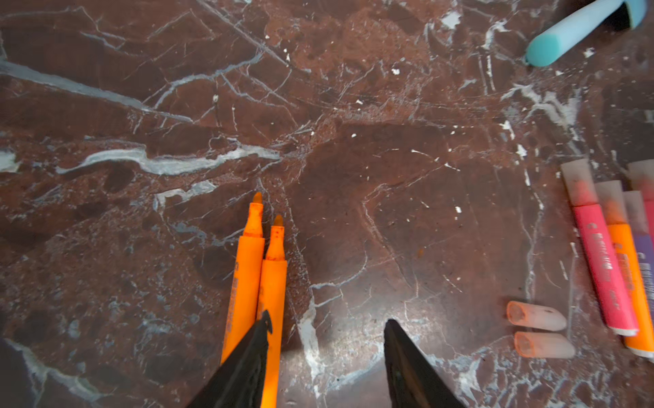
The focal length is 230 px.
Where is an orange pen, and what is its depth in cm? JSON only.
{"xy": [242, 313], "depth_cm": 12.9}
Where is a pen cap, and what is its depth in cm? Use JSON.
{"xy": [577, 177], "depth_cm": 19.5}
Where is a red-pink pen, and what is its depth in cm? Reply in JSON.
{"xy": [598, 259], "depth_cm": 18.7}
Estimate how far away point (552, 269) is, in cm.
18.8
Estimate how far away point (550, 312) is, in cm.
16.9
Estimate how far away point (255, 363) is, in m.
0.079
